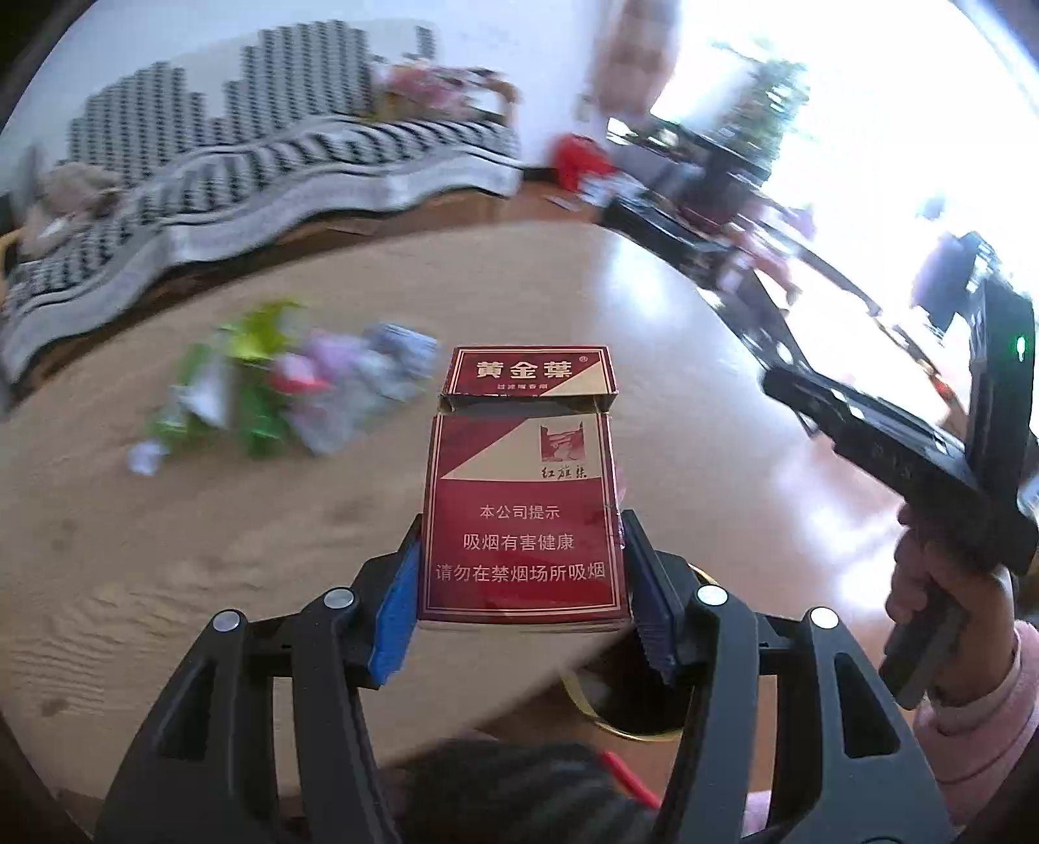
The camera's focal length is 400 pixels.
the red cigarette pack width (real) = 5.4cm
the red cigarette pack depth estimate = 10.8cm
